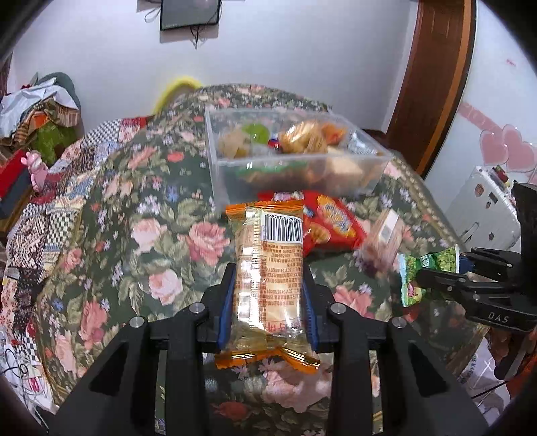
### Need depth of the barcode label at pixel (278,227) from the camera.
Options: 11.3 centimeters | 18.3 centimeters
11.3 centimeters

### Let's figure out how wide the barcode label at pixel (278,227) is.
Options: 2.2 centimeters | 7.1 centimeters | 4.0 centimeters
2.2 centimeters

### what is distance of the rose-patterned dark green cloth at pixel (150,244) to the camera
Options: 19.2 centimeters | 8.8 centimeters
19.2 centimeters

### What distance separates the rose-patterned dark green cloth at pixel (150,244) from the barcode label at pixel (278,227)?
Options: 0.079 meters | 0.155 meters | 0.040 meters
0.155 meters

